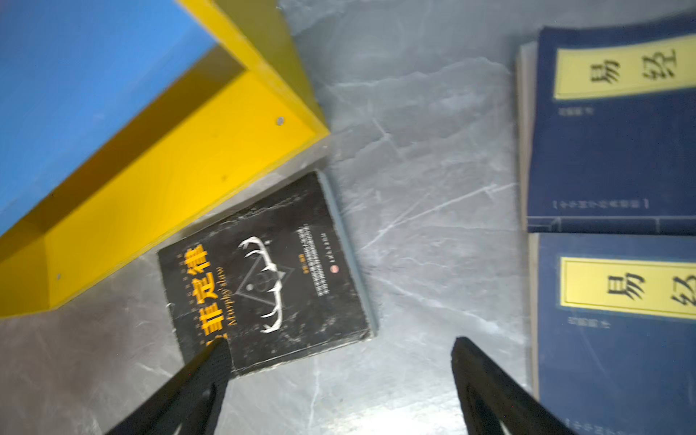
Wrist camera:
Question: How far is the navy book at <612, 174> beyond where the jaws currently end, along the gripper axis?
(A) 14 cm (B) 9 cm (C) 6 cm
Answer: (B)

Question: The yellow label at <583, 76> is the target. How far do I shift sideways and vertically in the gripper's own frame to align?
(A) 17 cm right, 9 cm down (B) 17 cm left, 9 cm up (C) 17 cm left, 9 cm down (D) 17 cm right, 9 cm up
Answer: (D)

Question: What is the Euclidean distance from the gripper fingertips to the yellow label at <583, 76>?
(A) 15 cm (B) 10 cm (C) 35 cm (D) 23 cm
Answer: (D)

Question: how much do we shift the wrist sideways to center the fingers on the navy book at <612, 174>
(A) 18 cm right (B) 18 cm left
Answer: (A)

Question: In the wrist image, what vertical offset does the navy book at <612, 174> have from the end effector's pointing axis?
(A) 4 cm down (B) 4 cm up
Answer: (B)

